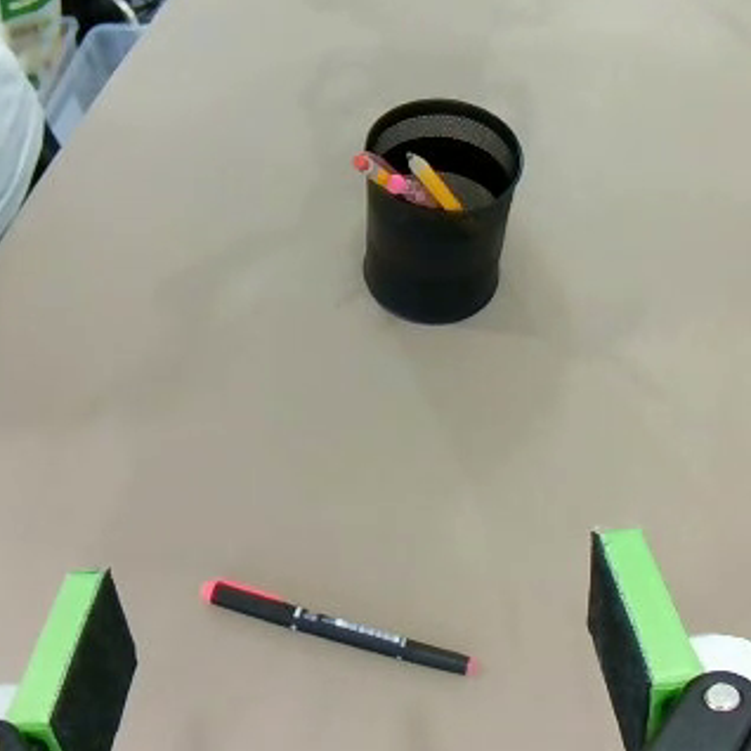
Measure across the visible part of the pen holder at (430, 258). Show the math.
Physical size ≈ 12.6 cm
Edge pixels: (440, 322), (445, 100)
Size in the image = √((445 - 440)² + (322 - 100)²) = 222 px
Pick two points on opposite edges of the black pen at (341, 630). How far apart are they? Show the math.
Physical size ≈ 13.9 cm
Edge pixels: (204, 587), (476, 672)
Size in the image = √((476 - 204)² + (672 - 587)²) = 285 px
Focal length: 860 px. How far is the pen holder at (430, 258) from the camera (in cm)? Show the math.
Depth = focal length · physical size / size in the image = 860 · 12.6 / 222 = 48.8 cm
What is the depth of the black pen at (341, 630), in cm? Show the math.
Depth = focal length · physical size / size in the image = 860 · 13.9 / 285 = 41.9 cm
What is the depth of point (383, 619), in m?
0.405
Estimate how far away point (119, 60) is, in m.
1.913
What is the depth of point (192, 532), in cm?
43.2
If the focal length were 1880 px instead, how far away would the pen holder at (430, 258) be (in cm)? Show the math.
Depth = focal length · physical size / size in the image = 1880 · 12.6 / 222 = 106.7 cm
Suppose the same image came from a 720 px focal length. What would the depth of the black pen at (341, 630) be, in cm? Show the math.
Depth = focal length · physical size / size in the image = 720 · 13.9 / 285 = 35.1 cm
